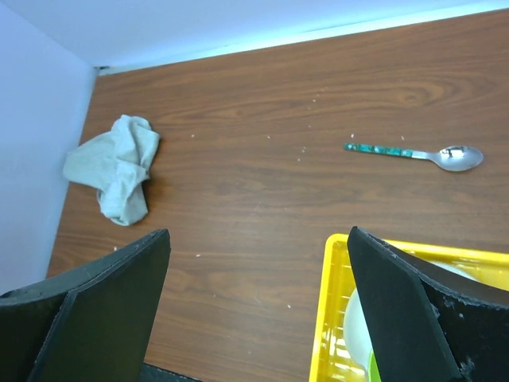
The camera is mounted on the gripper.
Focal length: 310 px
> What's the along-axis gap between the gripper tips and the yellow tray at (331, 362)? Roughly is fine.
Roughly 3 cm
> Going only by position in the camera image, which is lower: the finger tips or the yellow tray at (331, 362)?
The yellow tray at (331, 362)
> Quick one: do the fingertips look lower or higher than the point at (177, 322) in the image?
Higher
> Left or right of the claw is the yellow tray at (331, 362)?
Right
